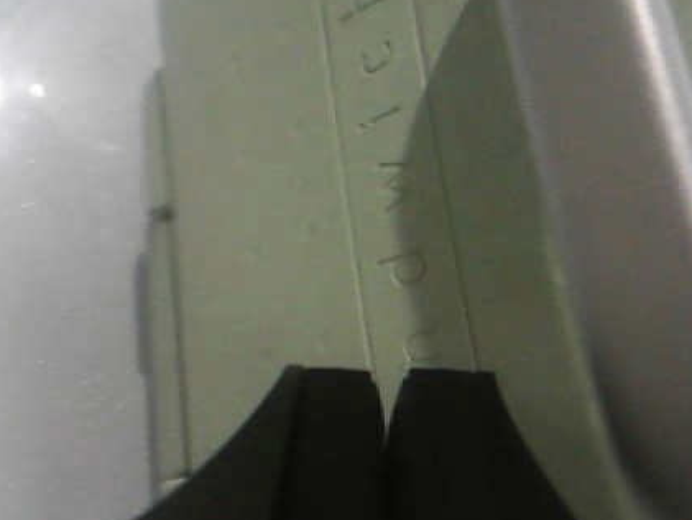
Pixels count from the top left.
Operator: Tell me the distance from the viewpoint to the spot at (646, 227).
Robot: Around 0.098 metres.
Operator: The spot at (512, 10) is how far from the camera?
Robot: That's 0.113 metres.
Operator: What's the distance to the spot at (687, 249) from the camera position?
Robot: Around 0.095 metres.
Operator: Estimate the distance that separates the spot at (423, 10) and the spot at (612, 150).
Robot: The distance is about 0.060 metres.
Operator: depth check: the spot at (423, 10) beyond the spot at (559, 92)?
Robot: Yes
